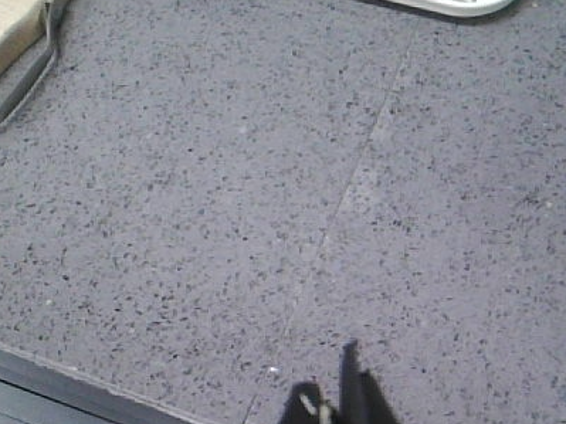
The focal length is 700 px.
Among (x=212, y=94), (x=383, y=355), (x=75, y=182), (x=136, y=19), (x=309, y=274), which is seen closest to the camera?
(x=383, y=355)

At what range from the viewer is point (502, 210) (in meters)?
0.316

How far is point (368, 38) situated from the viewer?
0.379m

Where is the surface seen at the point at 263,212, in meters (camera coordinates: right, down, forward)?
(-0.009, 0.000, 0.327)

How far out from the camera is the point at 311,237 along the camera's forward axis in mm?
317

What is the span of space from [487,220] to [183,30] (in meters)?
0.197

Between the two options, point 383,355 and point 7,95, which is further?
point 7,95

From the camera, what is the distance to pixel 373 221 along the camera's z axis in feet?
1.045

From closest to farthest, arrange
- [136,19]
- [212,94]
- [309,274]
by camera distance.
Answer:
[309,274]
[212,94]
[136,19]

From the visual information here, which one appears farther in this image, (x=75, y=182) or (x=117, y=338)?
(x=75, y=182)

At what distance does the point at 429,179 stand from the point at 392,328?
0.078 m

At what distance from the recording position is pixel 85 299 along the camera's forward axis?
31.1 cm

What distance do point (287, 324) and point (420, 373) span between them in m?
0.059

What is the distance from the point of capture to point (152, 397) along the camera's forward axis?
0.931 feet

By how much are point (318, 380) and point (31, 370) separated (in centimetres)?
12.7

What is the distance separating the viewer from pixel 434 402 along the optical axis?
10.72 inches

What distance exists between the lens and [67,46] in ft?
1.294

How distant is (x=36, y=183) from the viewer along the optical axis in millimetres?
347

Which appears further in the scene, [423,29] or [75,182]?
[423,29]

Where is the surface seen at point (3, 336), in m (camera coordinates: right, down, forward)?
(-0.118, 0.053, 0.304)

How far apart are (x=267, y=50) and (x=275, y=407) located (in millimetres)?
195

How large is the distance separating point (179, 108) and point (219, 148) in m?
0.034

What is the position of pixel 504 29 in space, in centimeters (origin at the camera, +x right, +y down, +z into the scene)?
(11.9, -9.8, 37.6)
